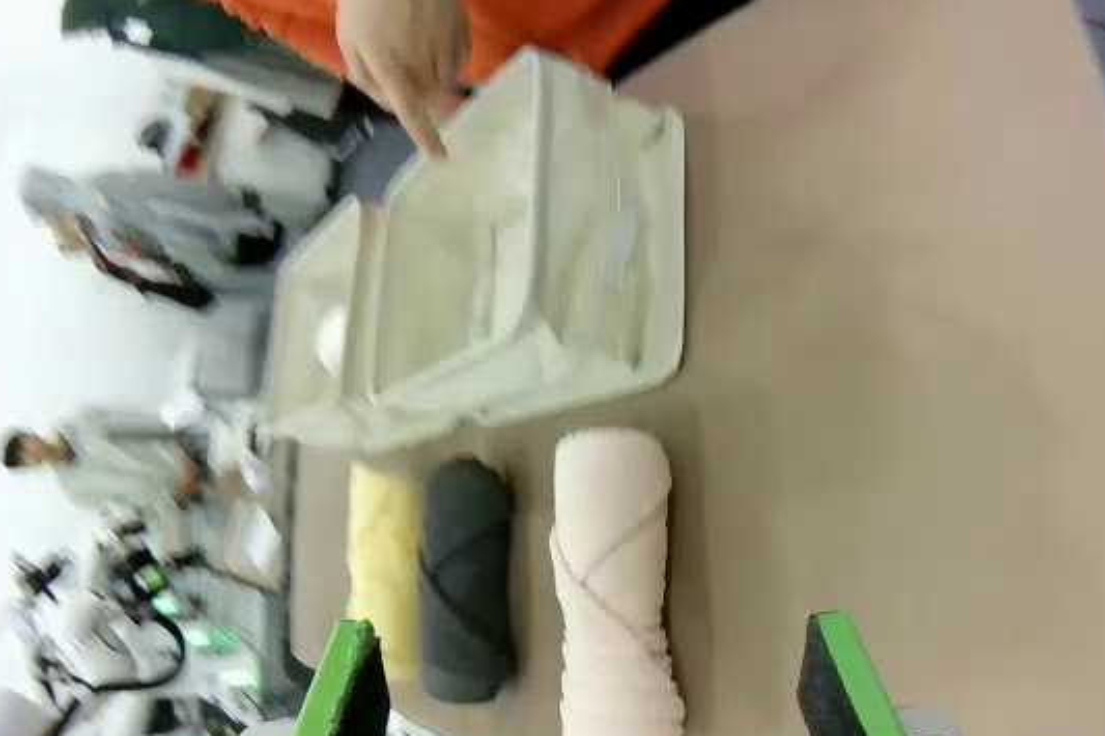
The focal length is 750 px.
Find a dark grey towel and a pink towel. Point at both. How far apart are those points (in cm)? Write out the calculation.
Dark grey towel: pixel (469, 498), depth ~ 61.2 cm
Pink towel: pixel (620, 708), depth ~ 44.4 cm
Offset in the image plane ~ 16.9 cm
Depth offset = 61.2 - 44.4 = 16.8 cm
Total distance = sqrt(offset in the image plane**2 + depth offset**2) = sqrt(16.9**2 + 16.8**2) = 23.8 cm
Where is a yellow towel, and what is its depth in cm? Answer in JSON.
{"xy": [386, 500], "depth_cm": 74.1}
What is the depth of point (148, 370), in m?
4.339
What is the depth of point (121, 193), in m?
2.090
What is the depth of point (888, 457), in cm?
38.5
